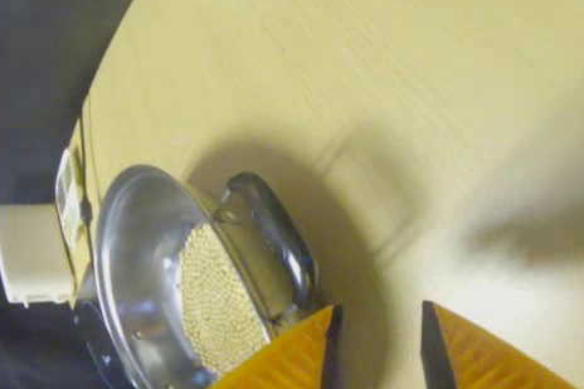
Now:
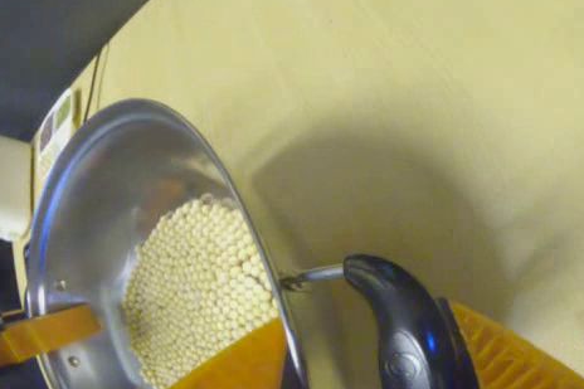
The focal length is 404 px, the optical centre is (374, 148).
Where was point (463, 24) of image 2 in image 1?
[459, 39]
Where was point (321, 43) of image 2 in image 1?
[281, 86]
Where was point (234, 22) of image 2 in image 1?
[188, 61]
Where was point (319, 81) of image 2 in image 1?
[288, 142]
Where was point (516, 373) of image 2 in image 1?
on the gripper
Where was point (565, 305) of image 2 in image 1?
out of view
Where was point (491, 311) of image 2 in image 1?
out of view
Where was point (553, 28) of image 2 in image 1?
out of view
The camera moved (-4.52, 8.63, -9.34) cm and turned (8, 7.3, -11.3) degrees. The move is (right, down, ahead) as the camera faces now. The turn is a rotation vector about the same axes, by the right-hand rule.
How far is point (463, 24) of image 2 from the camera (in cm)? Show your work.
Match in image 1: (459, 39)
Lens distortion: too large to triangulate
Depth ≈ 31.3 cm
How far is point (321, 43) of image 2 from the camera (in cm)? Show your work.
Match in image 1: (281, 86)
Lens distortion: too large to triangulate
Depth ≈ 37.2 cm
